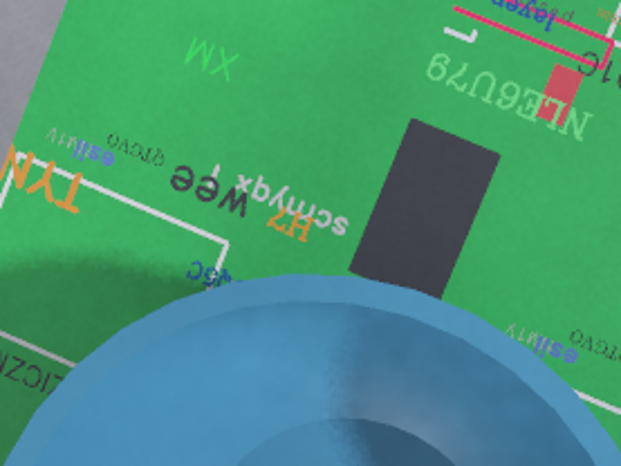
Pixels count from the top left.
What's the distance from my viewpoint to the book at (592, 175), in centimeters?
16.5 centimeters, roughly.
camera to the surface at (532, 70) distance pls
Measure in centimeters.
The surface at (532, 70) sits about 16.7 centimeters away.
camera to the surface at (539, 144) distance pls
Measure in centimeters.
Depth: 16.6 centimeters.
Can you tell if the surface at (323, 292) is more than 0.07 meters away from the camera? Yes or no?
Yes
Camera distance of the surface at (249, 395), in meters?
Roughly 0.165 meters.
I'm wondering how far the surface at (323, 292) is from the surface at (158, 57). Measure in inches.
They're about 2.0 inches apart.
